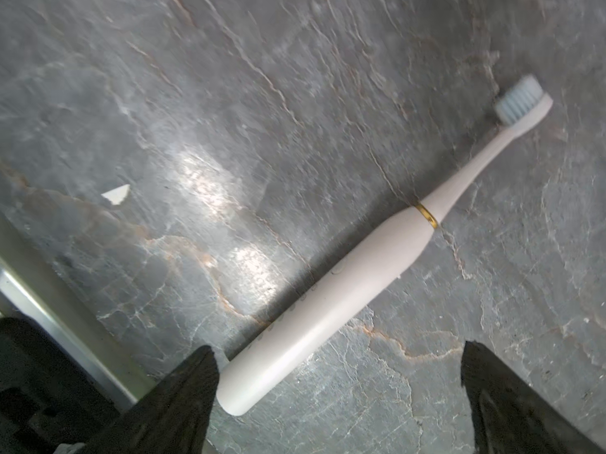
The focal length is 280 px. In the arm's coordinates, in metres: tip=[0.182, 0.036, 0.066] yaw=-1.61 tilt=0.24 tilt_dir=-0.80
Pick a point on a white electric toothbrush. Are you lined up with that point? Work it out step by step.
White electric toothbrush: pixel (387, 252)
Going straight down, the gripper lands at: (327, 295)
Gap right in the picture ≈ 0.028 m
Gap up in the picture ≈ 0.020 m
Picture right, in the arm's axes = (cos(yaw), sin(yaw)) = (cos(-1.61), sin(-1.61)) = (-0.039, -0.999)
Picture up, in the arm's axes = (-sin(yaw), cos(yaw)) = (0.999, -0.039)
Move = gap right × picture right + gap up × picture up = 0.028 × (-0.039, -0.999) + 0.020 × (0.999, -0.039) = (0.019, -0.029) m
New position = tip + move = (0.182, 0.036) + (0.019, -0.029) = (0.201, 0.007) m
Length of the move = √(0.019² + (-0.029)²) = 0.035 m
Lined up (within 0.02 m)? 0.035 ≥ 0.02, so no
